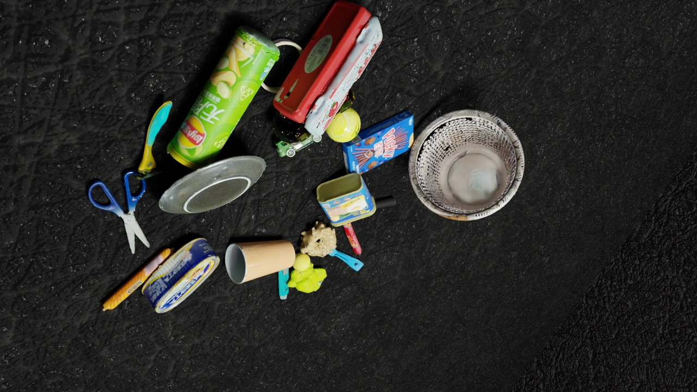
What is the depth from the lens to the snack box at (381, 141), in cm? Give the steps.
Edges: (344, 161), (413, 126)
Real size across the view ≈ 15.7 cm
Size in the image = √((413 − 344)² + (161 − 126)²) = 77 px
Focal length ≈ 500 px
Depth = focal length × real size / size in the image = 500 × 15.7 / 77 = 101.9 cm
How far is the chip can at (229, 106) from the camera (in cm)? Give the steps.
Edges: (263, 35), (185, 166)
Real size across the view ≈ 22.4 cm
Size in the image = √((263 − 185)² + (166 − 35)²) = 152 px
Depth = focal length × real size / size in the image = 500 × 22.4 / 152 = 73.7 cm
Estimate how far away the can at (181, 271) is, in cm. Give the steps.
Edges: (150, 303), (211, 247)
Real size across the view ≈ 14.8 cm
Size in the image = √((211 − 150)² + (303 − 247)²) = 83 px
Depth = focal length × real size / size in the image = 500 × 14.8 / 83 = 89.2 cm
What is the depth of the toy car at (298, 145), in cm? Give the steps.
Edges: (276, 151), (320, 138)
Real size across the view ≈ 8.0 cm
Size in the image = √((320 − 276)² + (151 − 138)²) = 46 px
Depth = focal length × real size / size in the image = 500 × 8.0 / 46 = 87.0 cm
